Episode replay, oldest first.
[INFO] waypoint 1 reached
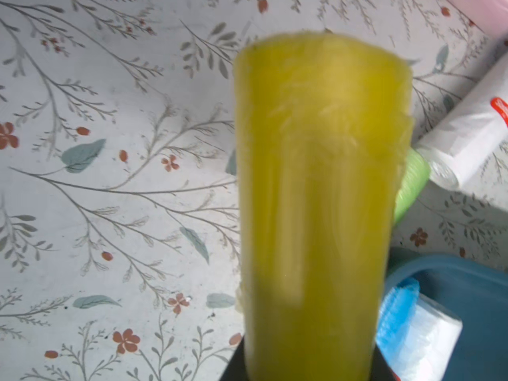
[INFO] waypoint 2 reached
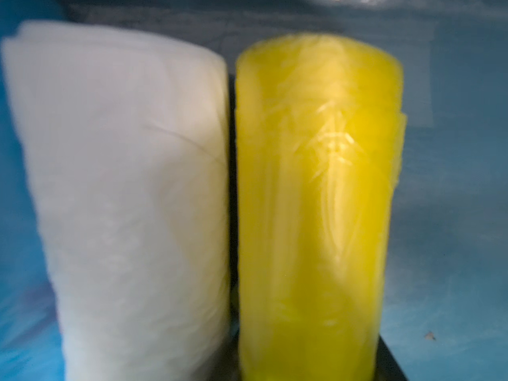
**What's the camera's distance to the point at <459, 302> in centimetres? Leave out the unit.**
11.0

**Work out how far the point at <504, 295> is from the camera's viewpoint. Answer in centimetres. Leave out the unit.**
10.9

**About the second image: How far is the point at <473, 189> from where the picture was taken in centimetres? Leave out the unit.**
9.4

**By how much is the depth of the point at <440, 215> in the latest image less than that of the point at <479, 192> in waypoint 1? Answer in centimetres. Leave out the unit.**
11.8

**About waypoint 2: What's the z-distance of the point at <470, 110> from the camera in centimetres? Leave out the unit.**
8.6

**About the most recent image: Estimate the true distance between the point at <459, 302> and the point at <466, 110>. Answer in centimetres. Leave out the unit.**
8.2

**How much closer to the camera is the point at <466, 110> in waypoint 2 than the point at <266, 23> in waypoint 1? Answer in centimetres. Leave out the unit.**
12.3

